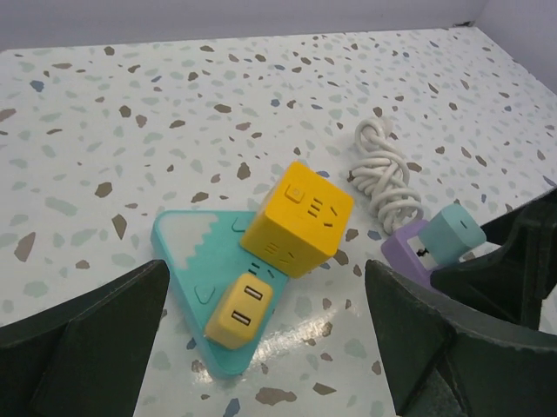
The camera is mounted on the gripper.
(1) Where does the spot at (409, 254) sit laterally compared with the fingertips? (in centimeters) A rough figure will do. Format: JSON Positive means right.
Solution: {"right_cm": 13}
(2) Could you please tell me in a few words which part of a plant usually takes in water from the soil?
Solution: The roots
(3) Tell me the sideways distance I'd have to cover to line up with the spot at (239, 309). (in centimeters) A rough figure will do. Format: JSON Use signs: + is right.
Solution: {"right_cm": -2}
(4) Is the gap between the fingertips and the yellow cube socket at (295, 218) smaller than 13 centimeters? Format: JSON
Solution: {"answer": true}
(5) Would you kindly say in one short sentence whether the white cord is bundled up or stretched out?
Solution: The white cord is bundled up.
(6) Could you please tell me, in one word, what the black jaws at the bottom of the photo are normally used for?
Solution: Gripping
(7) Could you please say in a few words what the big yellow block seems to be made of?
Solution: Hard, smooth plastic
